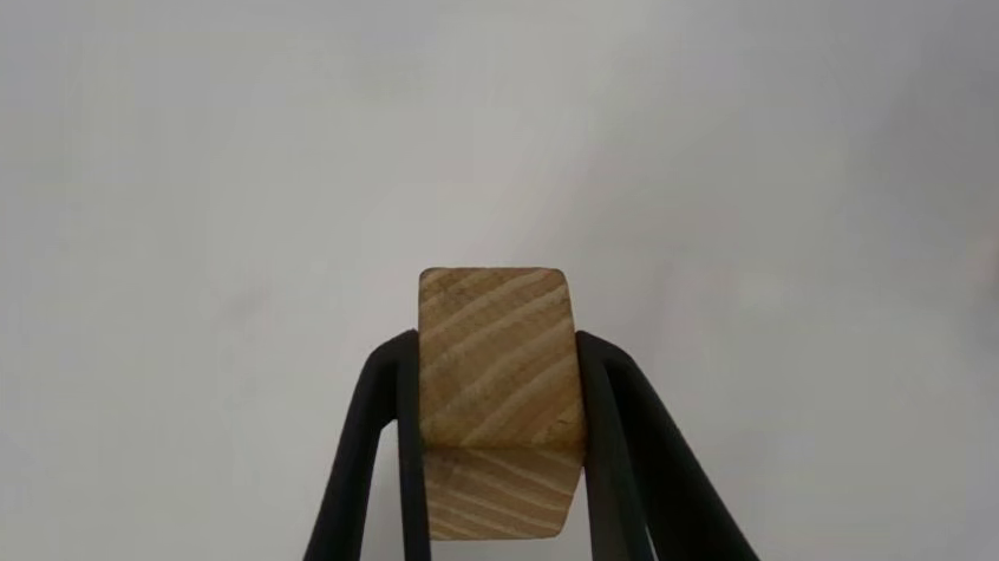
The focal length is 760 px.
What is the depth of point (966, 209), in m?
0.235
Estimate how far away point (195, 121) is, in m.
0.237
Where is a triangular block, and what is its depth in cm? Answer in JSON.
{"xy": [500, 405], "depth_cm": 11.9}
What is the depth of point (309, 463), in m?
0.243
